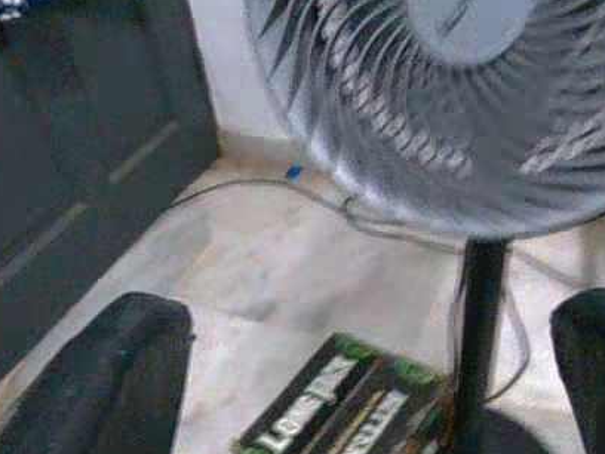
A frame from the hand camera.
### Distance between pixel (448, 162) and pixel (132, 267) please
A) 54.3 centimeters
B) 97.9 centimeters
B

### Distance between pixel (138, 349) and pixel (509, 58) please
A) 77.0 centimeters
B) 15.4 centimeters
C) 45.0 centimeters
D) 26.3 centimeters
D

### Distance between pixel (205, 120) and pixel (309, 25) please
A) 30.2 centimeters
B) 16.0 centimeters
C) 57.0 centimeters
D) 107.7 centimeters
D

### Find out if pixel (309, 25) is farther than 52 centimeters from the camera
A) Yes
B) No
B

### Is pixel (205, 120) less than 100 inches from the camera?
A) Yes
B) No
A

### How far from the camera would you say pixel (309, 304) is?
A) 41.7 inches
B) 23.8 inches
A

